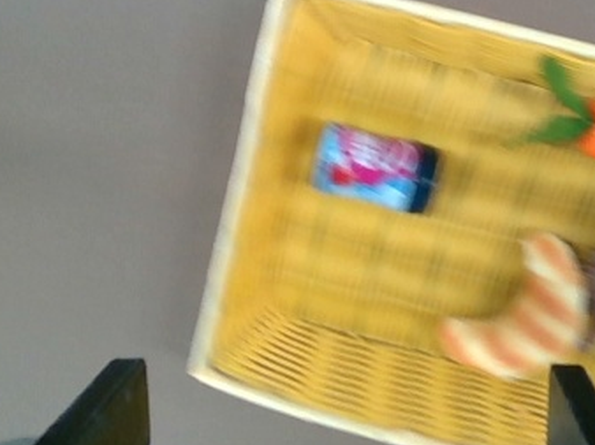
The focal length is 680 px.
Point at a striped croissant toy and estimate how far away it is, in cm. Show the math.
Pixel: (543, 322)
Endpoints: (478, 366), (578, 264)
Size in the image = √((578 − 478)² + (366 − 264)²) = 143 px
Real size ≈ 10.1 cm
Depth = focal length × real size ÷ size in the image = 680 × 10.1 ÷ 143 = 48.0 cm
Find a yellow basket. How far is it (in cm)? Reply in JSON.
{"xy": [331, 291], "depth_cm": 50.3}
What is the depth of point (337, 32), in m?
0.450
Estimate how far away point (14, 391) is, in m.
0.526
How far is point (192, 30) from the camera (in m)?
0.468
